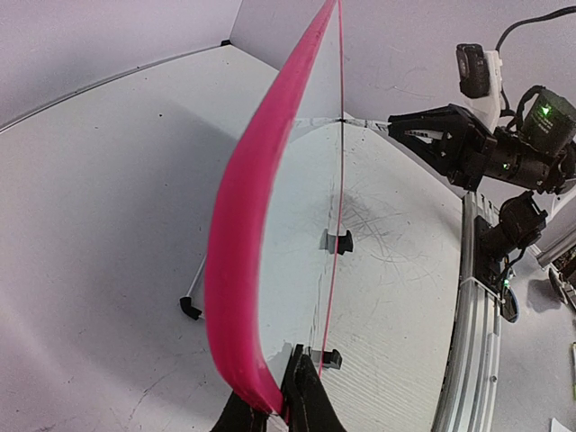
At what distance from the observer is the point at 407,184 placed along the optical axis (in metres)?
0.580

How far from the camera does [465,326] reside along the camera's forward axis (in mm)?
389

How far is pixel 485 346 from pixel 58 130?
28.26 inches

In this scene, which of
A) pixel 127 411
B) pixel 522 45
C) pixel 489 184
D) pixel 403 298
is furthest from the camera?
pixel 489 184

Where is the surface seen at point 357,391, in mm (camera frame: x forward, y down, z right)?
(287, 197, 84)

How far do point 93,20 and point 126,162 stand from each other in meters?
0.270

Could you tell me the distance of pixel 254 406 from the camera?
2.47 inches

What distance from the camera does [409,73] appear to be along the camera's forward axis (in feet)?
1.943

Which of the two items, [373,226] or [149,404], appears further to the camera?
[373,226]

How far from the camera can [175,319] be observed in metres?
0.272

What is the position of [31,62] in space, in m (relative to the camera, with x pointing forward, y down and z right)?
(0.318, -0.223, -0.376)

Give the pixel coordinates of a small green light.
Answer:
(544,110)

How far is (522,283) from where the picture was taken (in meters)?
0.532

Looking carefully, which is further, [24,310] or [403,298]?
[403,298]

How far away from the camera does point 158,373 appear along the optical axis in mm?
233

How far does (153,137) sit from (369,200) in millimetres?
357

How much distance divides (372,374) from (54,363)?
32.7 cm

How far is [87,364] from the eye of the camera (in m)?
0.211
